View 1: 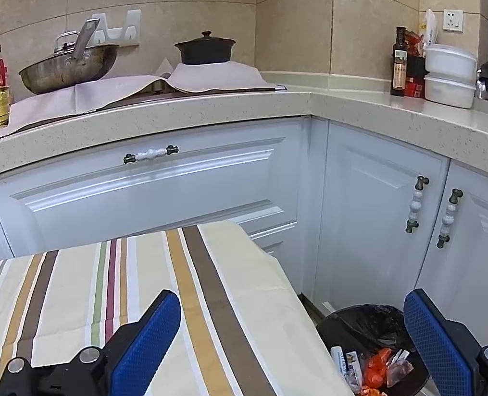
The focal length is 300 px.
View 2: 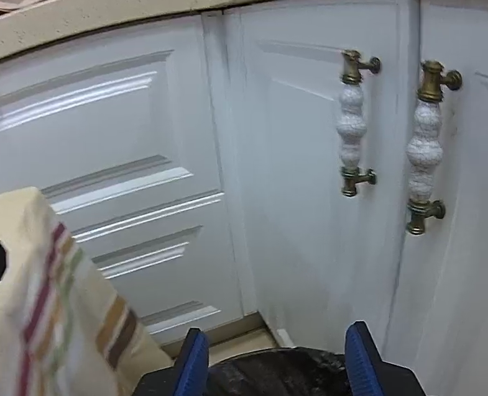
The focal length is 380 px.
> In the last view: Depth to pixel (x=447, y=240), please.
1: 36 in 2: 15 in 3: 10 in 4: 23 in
3
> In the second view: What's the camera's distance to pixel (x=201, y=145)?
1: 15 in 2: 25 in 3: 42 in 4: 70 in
2
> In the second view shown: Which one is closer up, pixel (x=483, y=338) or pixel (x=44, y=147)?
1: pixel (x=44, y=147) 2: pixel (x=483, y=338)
2
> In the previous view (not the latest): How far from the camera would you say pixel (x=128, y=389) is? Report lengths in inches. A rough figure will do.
3 in.
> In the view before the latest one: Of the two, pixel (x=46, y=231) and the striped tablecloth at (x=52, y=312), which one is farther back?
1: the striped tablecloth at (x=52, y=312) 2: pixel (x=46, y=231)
2
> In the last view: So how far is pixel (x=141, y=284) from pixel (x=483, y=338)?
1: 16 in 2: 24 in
2
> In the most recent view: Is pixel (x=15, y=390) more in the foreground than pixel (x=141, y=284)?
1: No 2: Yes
2
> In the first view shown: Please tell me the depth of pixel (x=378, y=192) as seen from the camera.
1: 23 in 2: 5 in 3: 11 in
1
